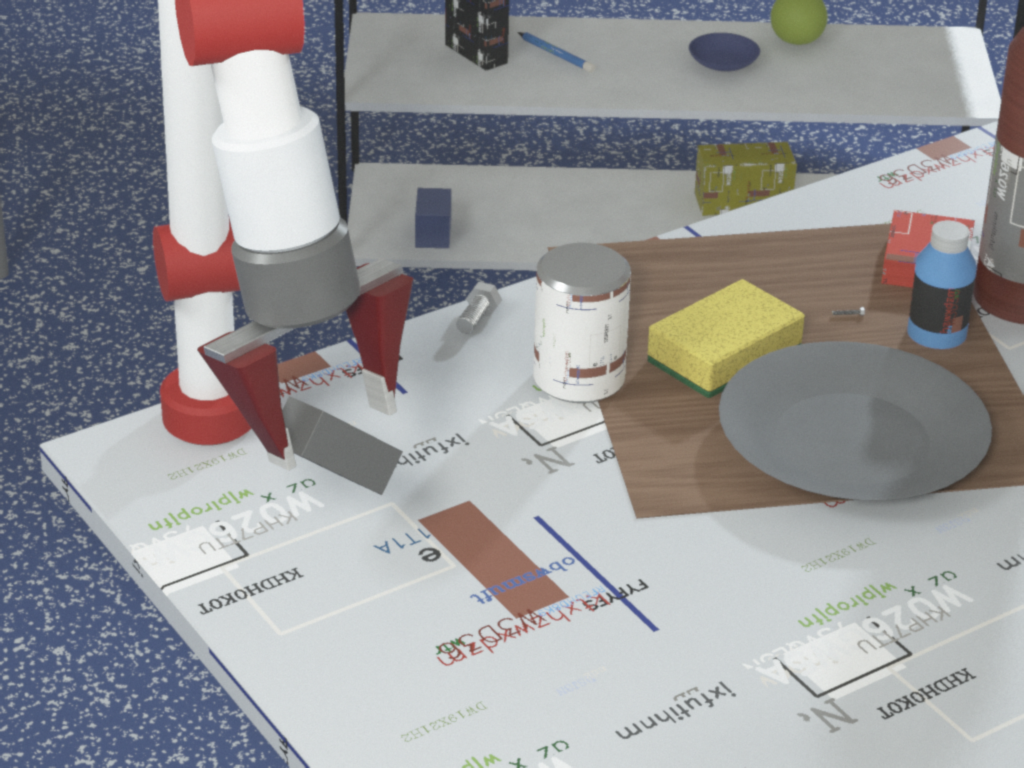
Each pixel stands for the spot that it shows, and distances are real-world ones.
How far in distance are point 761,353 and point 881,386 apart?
3.93 inches

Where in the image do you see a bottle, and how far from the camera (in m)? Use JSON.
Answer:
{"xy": [943, 288], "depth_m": 2.132}

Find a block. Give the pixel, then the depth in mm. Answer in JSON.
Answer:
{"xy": [339, 446], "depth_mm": 1573}

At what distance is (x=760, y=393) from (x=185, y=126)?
1.690ft

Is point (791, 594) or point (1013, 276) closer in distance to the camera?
point (791, 594)

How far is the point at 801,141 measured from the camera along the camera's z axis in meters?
3.926

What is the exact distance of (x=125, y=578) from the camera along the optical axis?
3.051m

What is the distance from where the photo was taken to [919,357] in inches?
83.16

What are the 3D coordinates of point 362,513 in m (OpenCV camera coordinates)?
(-0.113, 0.097, 1.971)

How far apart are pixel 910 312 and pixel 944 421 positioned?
140 mm

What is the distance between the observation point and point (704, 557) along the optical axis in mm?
1936

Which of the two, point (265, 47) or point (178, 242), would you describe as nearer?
point (265, 47)

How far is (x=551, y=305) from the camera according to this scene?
2045 mm

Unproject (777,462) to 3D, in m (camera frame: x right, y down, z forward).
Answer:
(0.204, 0.060, 2.016)

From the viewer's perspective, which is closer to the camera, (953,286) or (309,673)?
(309,673)

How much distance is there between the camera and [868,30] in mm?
3670

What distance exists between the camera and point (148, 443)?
2038 mm

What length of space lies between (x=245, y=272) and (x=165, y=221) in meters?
2.218

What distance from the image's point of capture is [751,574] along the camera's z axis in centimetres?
192.1
